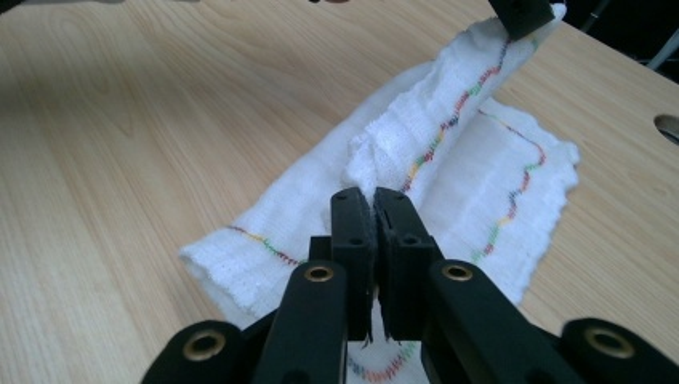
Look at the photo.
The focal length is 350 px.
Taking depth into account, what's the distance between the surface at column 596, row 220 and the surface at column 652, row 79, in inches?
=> Approximately 9.5 in.
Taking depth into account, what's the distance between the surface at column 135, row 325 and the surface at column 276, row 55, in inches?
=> Approximately 9.0 in.
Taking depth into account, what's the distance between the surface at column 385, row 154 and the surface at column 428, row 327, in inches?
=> Approximately 4.2 in.
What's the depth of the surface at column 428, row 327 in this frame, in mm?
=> Somewhere near 74 mm.
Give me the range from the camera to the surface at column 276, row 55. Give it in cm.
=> It's 29.7 cm away.
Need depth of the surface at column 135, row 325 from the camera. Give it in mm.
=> The surface at column 135, row 325 sits about 160 mm away.
